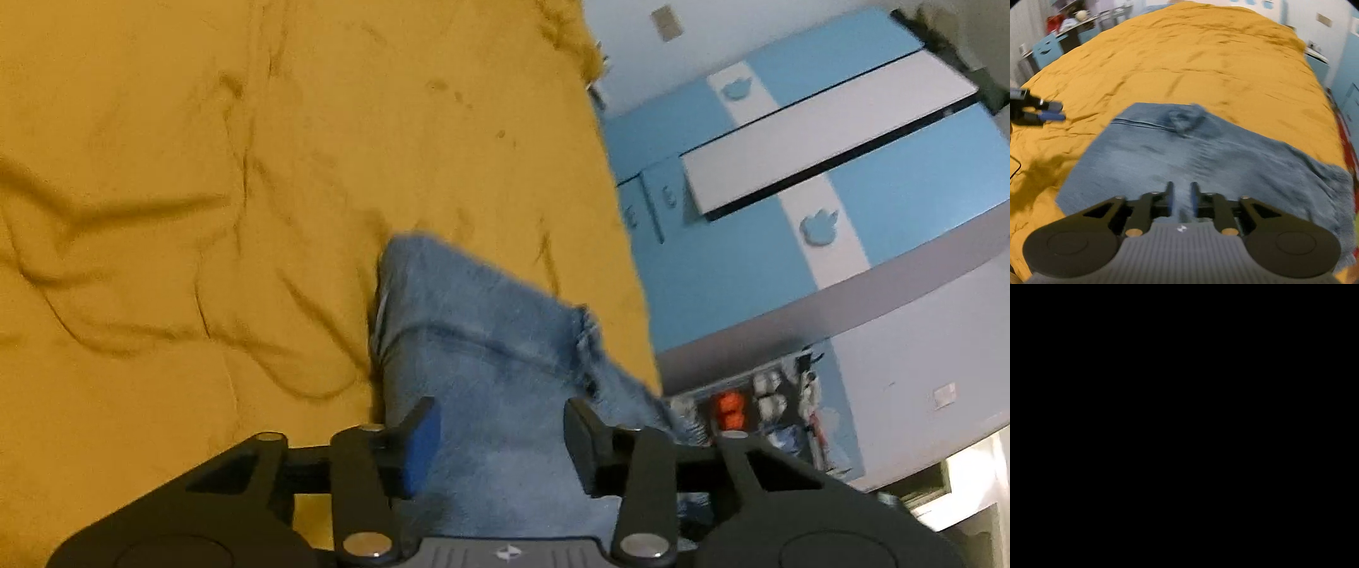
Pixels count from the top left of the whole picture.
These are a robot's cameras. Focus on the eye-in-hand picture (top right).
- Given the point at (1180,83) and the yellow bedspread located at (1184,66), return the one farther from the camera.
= yellow bedspread located at (1184,66)
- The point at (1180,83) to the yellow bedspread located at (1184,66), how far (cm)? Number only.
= 12.7
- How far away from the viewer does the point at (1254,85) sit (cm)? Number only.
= 42.4
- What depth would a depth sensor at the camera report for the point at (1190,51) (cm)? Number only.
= 61.5
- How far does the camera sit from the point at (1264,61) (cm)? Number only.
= 54.1
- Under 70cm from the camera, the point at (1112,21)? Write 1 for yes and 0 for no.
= 0
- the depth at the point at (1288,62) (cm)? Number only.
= 55.6
